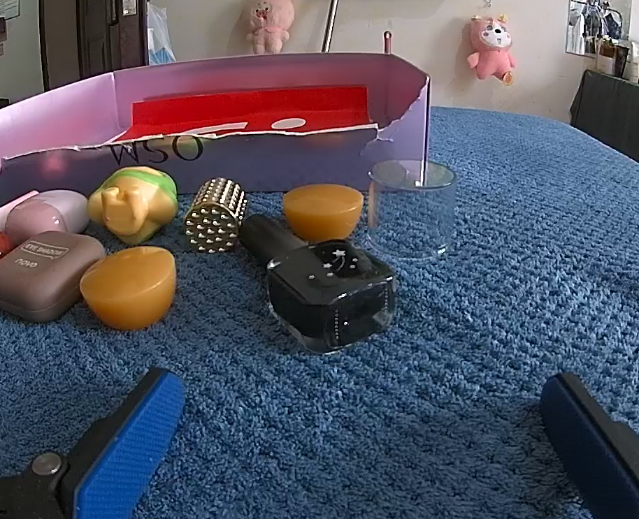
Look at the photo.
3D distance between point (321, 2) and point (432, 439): 1479 mm
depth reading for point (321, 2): 1262 mm
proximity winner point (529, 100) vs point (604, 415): Point (604, 415)
